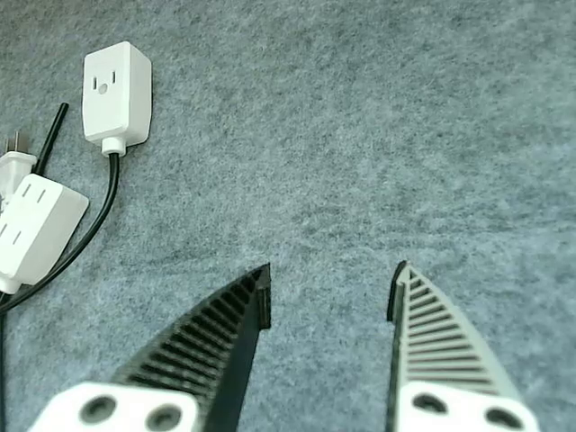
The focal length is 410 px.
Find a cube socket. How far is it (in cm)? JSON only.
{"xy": [115, 94], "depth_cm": 19.7}
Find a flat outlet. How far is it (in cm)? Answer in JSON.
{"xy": [36, 226], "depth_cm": 18.7}
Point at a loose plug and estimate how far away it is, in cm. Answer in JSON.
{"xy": [13, 166], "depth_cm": 21.5}
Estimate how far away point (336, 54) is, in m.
0.19
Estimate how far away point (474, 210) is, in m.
0.14
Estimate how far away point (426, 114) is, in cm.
16.3
